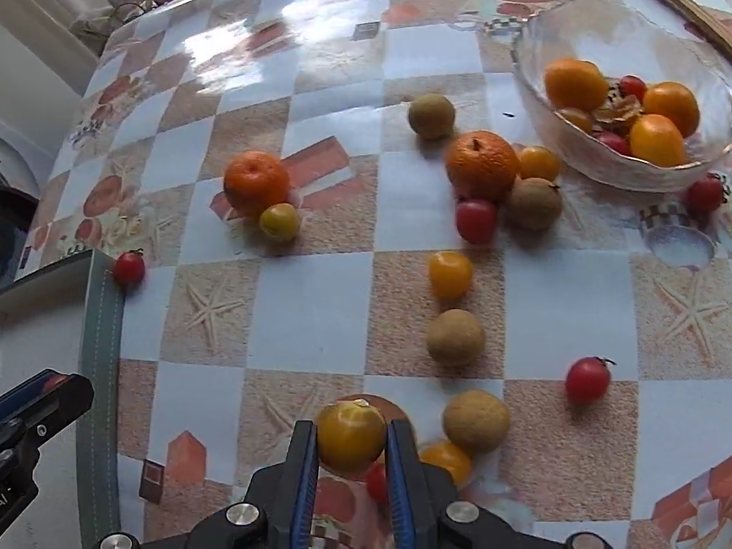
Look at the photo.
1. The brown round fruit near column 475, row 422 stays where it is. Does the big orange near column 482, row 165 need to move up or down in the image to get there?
Down.
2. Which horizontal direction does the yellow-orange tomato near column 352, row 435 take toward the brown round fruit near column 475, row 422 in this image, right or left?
Right.
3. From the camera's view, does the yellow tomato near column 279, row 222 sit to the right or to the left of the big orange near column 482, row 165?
Left.
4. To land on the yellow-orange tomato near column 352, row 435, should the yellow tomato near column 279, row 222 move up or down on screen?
Down.
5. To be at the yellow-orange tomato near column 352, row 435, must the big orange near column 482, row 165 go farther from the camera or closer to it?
Closer.
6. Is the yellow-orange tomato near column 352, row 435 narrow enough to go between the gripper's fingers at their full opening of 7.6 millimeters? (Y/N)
N.
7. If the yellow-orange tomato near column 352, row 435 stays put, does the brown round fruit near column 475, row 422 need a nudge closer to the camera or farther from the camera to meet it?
Closer.
